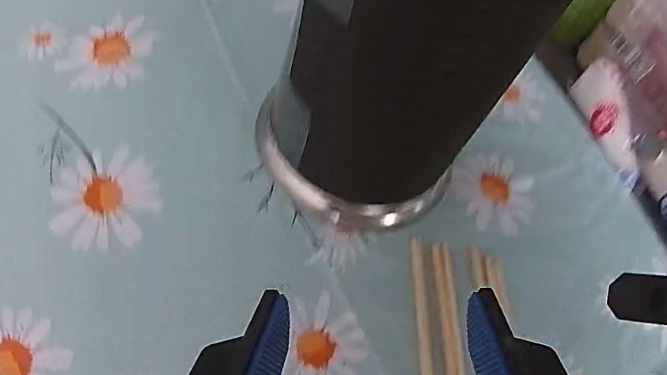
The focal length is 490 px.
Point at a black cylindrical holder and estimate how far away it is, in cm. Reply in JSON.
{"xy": [411, 38], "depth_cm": 16.7}
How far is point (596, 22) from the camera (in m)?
0.40
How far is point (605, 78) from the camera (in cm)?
35.4
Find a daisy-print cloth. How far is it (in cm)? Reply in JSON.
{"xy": [126, 231], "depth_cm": 22.0}
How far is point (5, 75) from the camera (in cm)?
23.6
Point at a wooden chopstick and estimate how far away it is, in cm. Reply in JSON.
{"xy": [416, 249], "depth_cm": 26.8}
